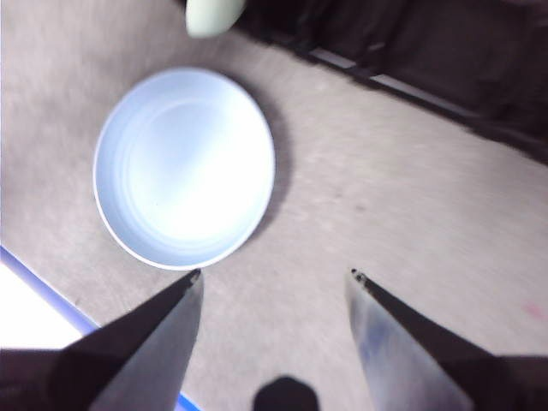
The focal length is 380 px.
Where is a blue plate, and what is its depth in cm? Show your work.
Pixel: (184, 167)
Endpoints: (92, 169), (275, 169)
Apparent size = 275 - 92 = 183 px
Actual size ≈ 19.5 cm
Distance = focal length × actual size / apparent size = 380 × 19.5 / 183 = 40.5 cm
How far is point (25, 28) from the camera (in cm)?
47.9
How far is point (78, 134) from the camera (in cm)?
44.8
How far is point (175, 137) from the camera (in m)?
0.41
